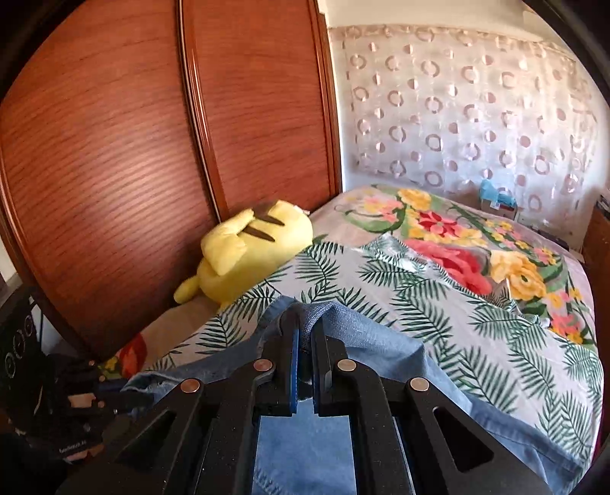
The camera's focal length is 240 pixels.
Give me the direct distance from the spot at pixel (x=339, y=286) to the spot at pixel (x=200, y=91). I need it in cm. Approximately 67.1 cm.
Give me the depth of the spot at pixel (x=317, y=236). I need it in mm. I'd estimate 889 mm.
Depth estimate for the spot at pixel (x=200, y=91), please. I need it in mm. About 529 mm from the camera.
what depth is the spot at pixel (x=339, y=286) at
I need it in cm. The depth is 37.5 cm.
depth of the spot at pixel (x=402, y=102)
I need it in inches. 56.7 in, roughly.
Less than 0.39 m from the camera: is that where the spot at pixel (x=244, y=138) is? no
